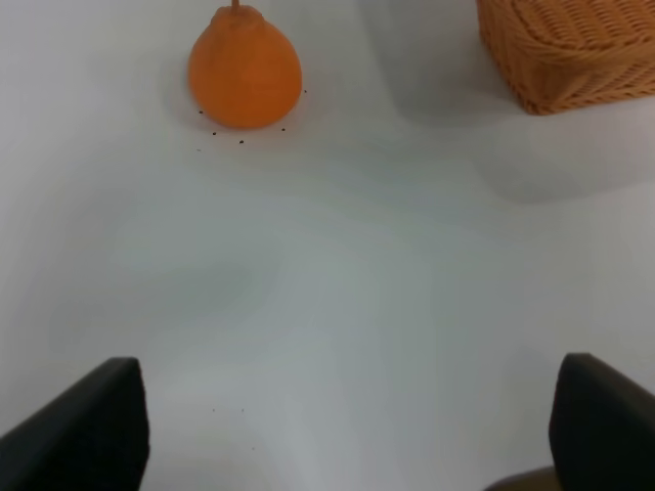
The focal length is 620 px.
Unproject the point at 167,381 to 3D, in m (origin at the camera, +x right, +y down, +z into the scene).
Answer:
(-0.030, 0.024, 0.114)

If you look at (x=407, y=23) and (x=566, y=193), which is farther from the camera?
(x=407, y=23)

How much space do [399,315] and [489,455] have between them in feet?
0.315

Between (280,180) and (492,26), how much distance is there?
19.2 cm

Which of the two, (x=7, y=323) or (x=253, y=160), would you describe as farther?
(x=253, y=160)

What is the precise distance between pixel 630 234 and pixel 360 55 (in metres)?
0.253

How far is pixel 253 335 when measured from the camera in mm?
387

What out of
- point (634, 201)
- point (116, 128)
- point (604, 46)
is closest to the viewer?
point (604, 46)

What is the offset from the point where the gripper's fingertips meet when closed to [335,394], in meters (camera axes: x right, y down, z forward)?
(-0.002, 0.055, 0.240)

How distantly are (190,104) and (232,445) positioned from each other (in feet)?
0.903

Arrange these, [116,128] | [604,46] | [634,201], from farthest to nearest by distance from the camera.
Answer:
[116,128] > [634,201] > [604,46]

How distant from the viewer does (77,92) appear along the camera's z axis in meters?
0.511

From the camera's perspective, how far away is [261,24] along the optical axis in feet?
1.404

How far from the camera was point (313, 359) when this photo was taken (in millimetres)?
376

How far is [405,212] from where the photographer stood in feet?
1.415

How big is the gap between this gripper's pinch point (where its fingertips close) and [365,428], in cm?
24.0

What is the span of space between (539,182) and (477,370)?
151mm

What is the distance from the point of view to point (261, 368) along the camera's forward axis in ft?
1.228

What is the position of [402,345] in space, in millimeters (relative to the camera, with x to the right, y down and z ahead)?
(42, 58, 378)

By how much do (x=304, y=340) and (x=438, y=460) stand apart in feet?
0.343

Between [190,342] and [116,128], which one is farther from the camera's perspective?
[116,128]

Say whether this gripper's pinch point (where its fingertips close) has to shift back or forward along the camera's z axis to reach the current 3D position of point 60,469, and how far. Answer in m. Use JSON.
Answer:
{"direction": "back", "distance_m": 0.040}

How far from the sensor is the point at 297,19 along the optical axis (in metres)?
0.547

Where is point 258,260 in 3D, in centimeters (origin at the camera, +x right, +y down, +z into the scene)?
(-5.0, 0.7, 41.6)

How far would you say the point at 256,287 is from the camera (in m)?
0.405

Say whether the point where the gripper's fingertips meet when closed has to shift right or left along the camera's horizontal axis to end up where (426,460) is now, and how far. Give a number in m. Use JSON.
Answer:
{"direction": "right", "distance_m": 0.048}

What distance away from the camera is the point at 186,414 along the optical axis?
14.24 inches
